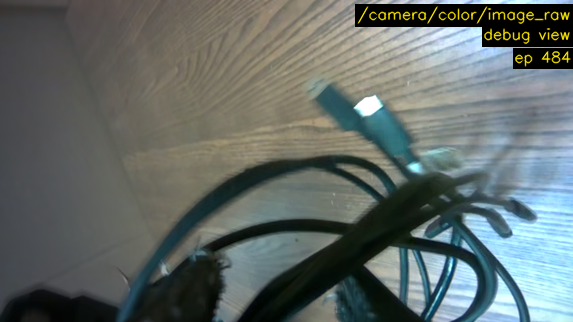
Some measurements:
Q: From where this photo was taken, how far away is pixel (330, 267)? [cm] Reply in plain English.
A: Its depth is about 7.9 centimetres.
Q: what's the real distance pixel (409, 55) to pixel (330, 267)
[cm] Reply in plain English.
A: Best guess: 19.3 centimetres.
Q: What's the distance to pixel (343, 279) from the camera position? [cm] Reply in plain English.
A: Approximately 8.1 centimetres.
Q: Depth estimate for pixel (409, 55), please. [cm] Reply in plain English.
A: 21.7 centimetres or so.
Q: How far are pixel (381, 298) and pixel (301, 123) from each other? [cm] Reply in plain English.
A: The distance is about 25.8 centimetres.
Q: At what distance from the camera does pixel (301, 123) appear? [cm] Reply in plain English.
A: About 31.3 centimetres.
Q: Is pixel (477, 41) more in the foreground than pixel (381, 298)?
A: nope
